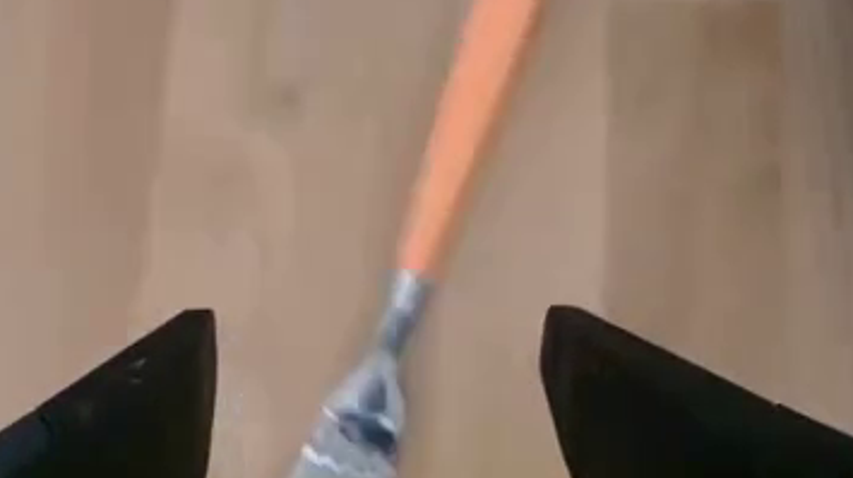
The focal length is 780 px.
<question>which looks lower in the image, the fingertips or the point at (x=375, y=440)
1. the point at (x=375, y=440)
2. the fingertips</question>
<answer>1. the point at (x=375, y=440)</answer>
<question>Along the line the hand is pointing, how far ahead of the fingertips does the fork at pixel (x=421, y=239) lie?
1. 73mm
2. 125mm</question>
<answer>2. 125mm</answer>
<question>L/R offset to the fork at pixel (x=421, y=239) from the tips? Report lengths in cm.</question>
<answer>right 1.9cm</answer>
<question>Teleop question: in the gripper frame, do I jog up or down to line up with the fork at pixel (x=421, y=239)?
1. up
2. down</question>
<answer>2. down</answer>
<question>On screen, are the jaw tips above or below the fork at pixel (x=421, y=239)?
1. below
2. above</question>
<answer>1. below</answer>
